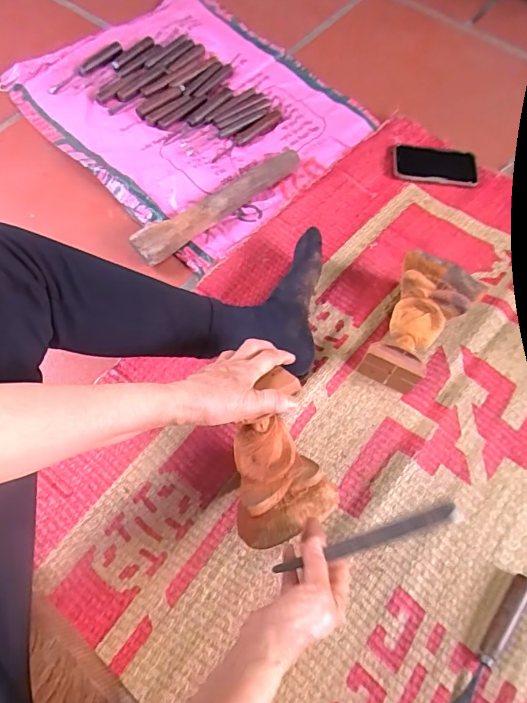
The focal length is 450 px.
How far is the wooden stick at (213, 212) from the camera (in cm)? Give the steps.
Edge pixels: (137, 254), (297, 154)
True size across the line of sight ≈ 31.0 cm
Apparent size = √((297 - 137)² + (254 - 154)²) = 189 px
Distance from the camera = focal length · true size / apparent size = 450 · 31.0 / 189 = 73.8 cm
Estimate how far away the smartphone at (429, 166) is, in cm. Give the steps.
Edge pixels: (391, 161), (477, 171)
True size across the line of sight ≈ 15.2 cm
Apparent size = √((477 - 391)² + (171 - 161)²) = 87 px
Distance from the camera = focal length · true size / apparent size = 450 · 15.2 / 87 = 78.6 cm
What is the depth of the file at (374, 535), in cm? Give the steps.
Edge pixels: (275, 573), (455, 509)
True size across the line of sight ≈ 19.1 cm
Apparent size = √((455 - 275)² + (573 - 509)²) = 191 px
Distance from the camera = focal length · true size / apparent size = 450 · 19.1 / 191 = 45.0 cm
